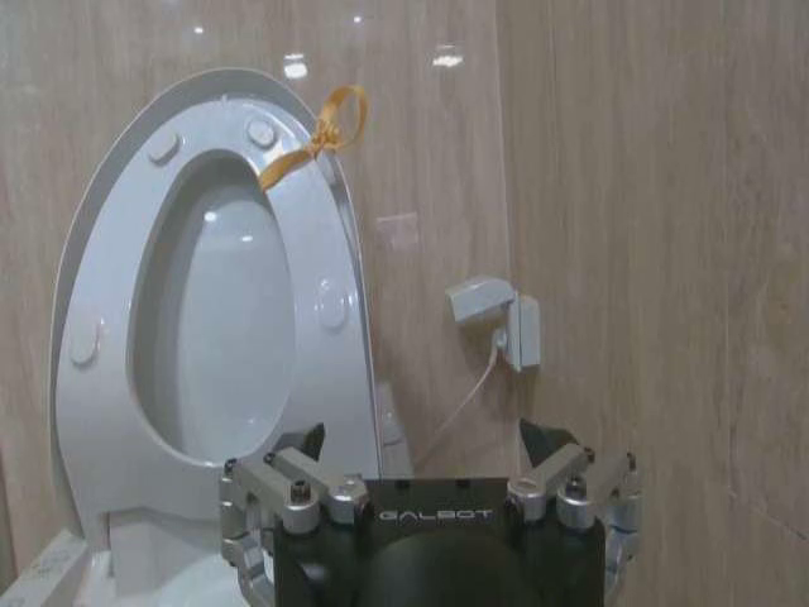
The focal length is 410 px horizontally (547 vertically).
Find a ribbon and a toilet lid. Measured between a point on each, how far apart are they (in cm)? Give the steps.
Ribbon: pixel (326, 138), depth ≈ 53.7 cm
Toilet lid: pixel (211, 328), depth ≈ 54.9 cm
Gap across the image ≈ 24.5 cm
Depth gap = 54.9 − 53.7 = 1.2 cm
Straight-line distance = √(gap across the image² + depth gap²) = √(24.5² + 1.2²) = 24.5 cm
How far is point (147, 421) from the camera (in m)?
0.48
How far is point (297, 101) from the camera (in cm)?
56.1
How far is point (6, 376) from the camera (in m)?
0.76
